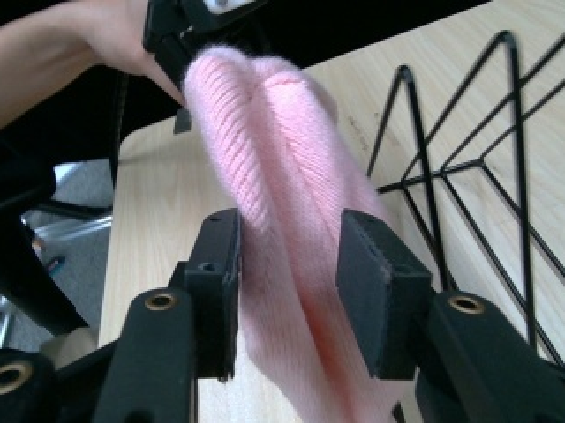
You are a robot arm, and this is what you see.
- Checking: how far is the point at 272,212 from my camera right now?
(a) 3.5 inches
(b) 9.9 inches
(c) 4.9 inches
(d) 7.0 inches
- c
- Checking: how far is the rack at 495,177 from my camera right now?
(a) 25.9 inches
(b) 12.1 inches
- b
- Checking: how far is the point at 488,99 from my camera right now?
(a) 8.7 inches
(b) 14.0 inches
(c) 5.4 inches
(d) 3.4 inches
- b
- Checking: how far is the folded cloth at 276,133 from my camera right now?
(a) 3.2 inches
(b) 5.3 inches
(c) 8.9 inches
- b
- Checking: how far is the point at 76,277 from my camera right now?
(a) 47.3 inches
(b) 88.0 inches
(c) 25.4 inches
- a
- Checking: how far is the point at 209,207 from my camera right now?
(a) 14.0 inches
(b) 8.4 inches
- a
